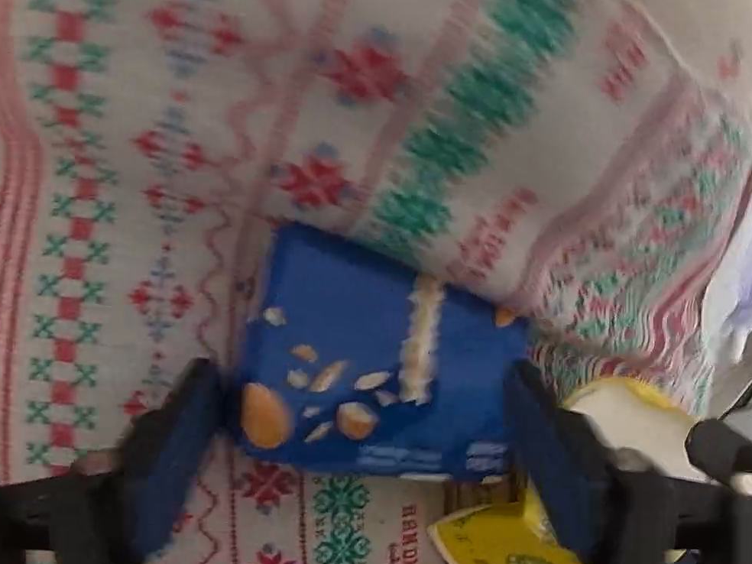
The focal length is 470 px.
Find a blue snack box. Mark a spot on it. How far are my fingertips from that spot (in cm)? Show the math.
Where the fingertips would meet: pixel (360, 370), depth ≈ 13.1 cm
Blue snack box: pixel (370, 365), depth ≈ 11.7 cm
Forward = object depth − fingertip depth = 11.7 − 13.1 = -1.4 cm
Right of the fingertips ≈ 0.3 cm
Down from the fingertips ≈ -0.5 cm
Total distance = √(forward² + right² + down²) = √((-1.4)² + 0.3² + (-0.5)²) = 1.5 cm
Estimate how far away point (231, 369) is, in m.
0.126
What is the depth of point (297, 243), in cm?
11.7
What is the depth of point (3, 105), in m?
0.083
